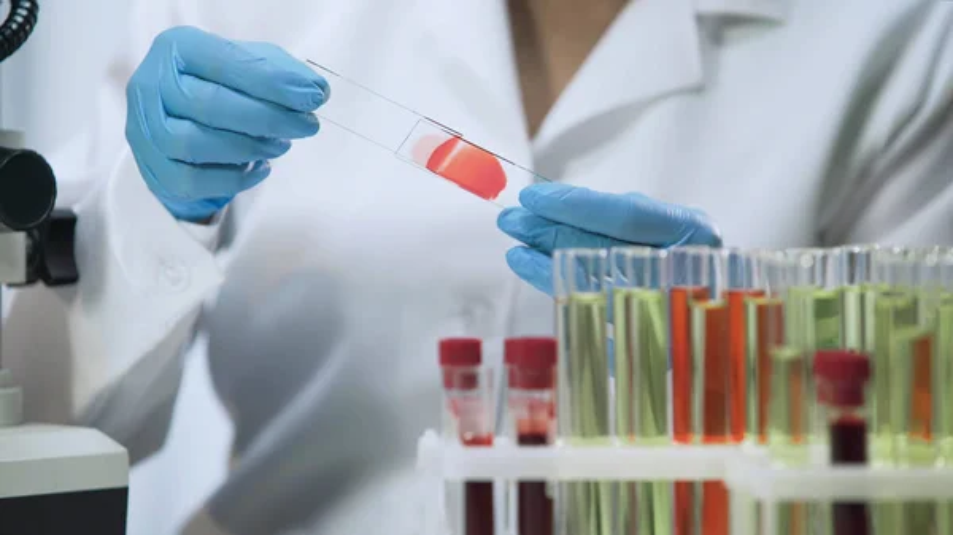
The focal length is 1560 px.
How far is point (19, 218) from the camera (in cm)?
50.1
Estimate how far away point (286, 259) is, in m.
0.66
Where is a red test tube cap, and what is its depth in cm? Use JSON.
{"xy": [841, 377], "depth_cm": 37.5}
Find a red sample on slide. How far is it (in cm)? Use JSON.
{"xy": [467, 167], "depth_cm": 55.4}
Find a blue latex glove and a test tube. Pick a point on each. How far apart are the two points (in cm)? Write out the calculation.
Blue latex glove: pixel (593, 226), depth ≈ 55.2 cm
Test tube: pixel (904, 354), depth ≈ 39.7 cm
Offset across the image ≈ 7.7 cm
Depth offset = 55.2 − 39.7 = 15.5 cm
Total distance = √(offset across the image² + depth offset²) = √(7.7² + 15.5²) = 17.3 cm
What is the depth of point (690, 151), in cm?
66.1
